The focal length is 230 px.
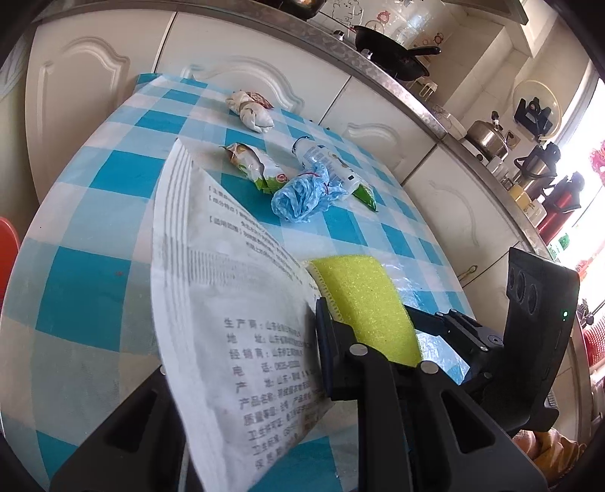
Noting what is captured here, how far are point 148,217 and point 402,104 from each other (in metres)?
0.631

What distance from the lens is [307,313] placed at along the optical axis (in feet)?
0.348

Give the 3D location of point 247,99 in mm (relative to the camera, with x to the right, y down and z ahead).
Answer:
(-79, -224, 295)

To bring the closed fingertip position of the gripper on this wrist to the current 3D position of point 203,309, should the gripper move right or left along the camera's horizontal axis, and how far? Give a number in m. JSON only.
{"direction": "left", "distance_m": 0.025}

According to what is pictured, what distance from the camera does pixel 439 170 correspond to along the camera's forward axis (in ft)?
2.080

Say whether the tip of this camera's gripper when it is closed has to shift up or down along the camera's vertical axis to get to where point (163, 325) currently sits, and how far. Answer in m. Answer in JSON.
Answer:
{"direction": "up", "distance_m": 0.017}

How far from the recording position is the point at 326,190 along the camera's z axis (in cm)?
21.1

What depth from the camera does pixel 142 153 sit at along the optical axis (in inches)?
6.54

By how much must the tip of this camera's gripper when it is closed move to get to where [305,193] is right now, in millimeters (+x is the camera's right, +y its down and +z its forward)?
(6, -79, 56)

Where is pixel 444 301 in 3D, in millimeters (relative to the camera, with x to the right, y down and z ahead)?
(220, 82, 295)

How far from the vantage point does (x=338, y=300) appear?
0.484 ft

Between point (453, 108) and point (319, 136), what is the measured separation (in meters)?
0.896

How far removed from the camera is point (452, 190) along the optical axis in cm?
59.4

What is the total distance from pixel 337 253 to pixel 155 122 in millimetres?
256

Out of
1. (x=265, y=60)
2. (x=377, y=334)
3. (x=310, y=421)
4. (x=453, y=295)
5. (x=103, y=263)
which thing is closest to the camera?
(x=310, y=421)

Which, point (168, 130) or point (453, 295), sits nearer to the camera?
point (168, 130)

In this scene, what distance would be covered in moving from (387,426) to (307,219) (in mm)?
198

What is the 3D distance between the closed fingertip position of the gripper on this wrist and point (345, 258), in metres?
0.065

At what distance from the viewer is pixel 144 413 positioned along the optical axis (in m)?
0.044

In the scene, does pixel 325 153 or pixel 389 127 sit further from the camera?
pixel 389 127

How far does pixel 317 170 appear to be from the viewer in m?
0.231

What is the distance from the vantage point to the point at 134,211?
13.1 cm

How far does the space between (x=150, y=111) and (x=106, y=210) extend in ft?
0.602

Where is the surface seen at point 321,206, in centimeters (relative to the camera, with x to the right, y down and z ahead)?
(2.1, -3.8, 21.3)

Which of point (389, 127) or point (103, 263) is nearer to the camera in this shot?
point (103, 263)

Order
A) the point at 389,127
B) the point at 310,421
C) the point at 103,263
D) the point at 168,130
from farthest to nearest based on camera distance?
the point at 389,127 > the point at 168,130 > the point at 103,263 > the point at 310,421

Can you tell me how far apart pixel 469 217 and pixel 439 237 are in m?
0.123
